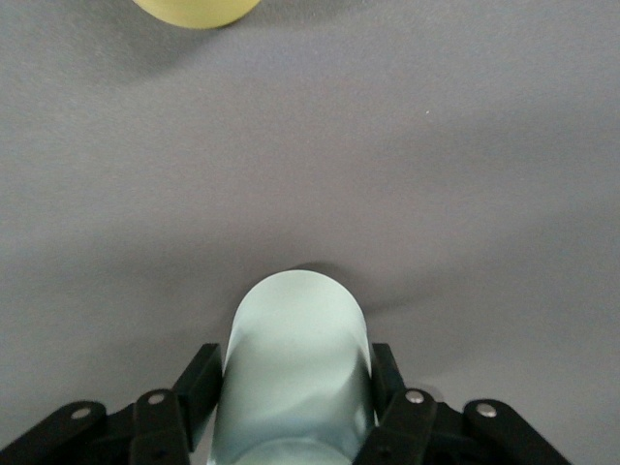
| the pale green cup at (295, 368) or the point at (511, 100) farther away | The point at (511, 100) |
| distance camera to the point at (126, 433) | 10.4 cm |
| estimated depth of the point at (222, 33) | 16.1 cm |
